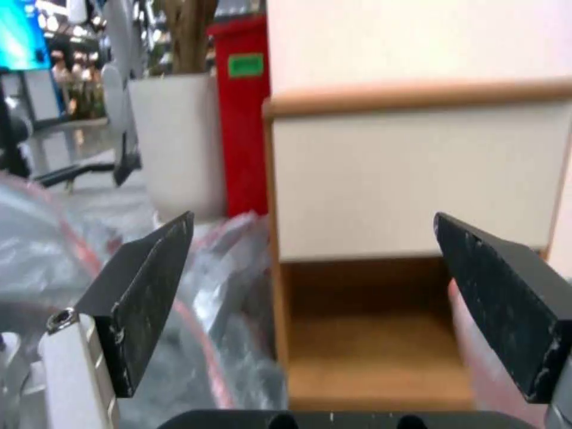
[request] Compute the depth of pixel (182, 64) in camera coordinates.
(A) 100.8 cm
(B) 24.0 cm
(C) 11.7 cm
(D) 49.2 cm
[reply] A
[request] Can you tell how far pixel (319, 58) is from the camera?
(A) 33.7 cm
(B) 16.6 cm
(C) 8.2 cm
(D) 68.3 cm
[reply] D
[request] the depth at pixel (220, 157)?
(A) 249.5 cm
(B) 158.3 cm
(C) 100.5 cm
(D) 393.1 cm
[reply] C
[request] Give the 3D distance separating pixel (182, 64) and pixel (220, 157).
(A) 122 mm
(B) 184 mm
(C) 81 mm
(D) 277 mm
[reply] D
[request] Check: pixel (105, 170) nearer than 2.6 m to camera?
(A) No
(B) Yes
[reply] B
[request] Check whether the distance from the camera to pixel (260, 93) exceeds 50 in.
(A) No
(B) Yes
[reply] A
